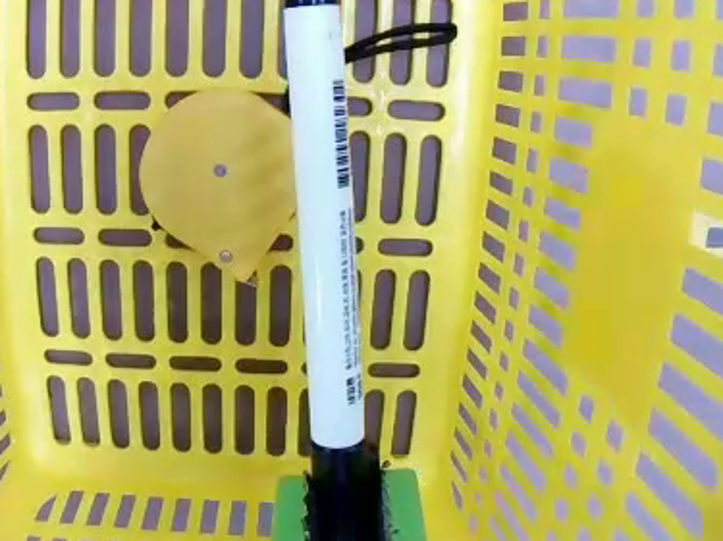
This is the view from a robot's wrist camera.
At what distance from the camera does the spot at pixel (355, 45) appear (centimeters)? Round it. 25 cm.
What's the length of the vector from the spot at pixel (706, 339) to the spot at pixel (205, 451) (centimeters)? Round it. 22 cm.
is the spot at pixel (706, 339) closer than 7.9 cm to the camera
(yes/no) No.
